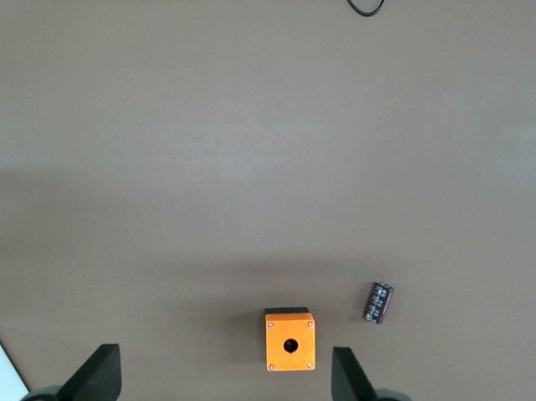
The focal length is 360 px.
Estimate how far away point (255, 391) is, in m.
0.607
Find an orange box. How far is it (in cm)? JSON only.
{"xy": [289, 325], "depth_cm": 53.4}
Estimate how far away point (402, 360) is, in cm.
60.4
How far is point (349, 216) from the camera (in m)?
0.581
